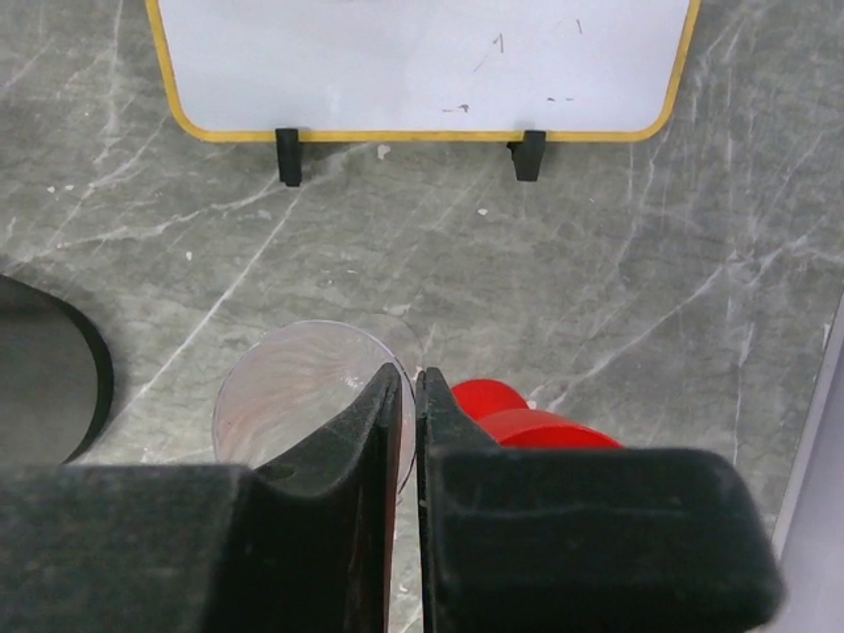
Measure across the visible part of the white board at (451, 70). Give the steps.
Physical size ≈ 29.9 cm
Edges: (162, 70), (681, 70)
Size in pixels = 681 − 162 = 519 px
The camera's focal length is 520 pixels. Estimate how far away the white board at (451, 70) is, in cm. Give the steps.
Distance = focal length × physical size / size in pixels = 520 × 29.9 / 519 = 30.0 cm
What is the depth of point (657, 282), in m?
0.35
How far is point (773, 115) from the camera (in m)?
0.36
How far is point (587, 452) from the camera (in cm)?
3.5
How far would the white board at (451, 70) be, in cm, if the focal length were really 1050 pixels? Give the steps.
Distance = focal length × physical size / size in pixels = 1050 × 29.9 / 519 = 60.5 cm
